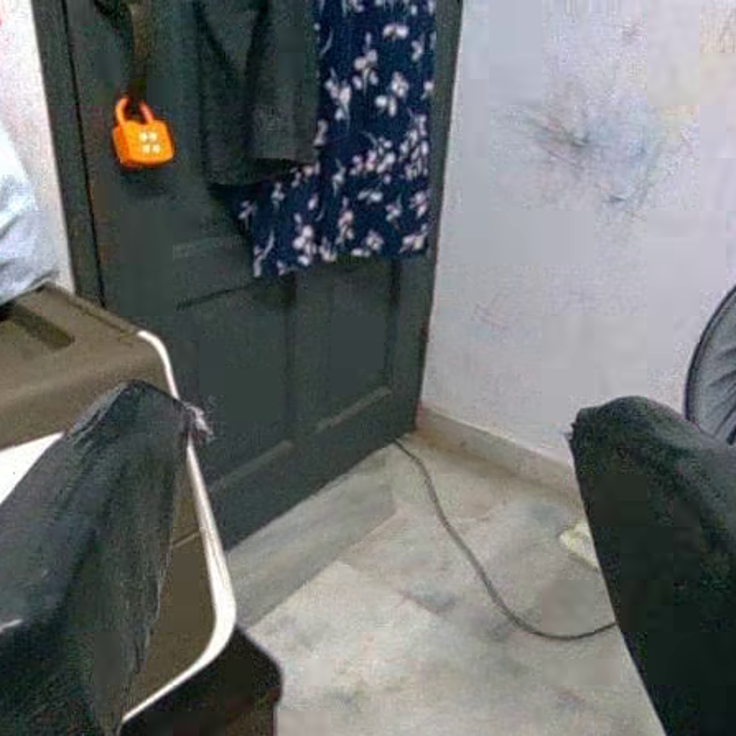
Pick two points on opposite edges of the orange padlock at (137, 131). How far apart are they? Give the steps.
True size ≈ 6.6 cm
Opposite edges: (112, 137), (167, 126)
Apparent size = √((167 − 112)² + (137 − 126)²) = 56 px
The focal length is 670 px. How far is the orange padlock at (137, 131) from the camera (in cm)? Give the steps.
Depth = focal length × true size ÷ apparent size = 670 × 6.6 ÷ 56 = 79.0 cm
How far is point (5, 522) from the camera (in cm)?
6.5
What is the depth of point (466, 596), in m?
1.05
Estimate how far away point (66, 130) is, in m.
0.71
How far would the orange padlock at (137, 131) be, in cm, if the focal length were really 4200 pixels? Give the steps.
Depth = focal length × true size ÷ apparent size = 4200 × 6.6 ÷ 56 = 495.0 cm
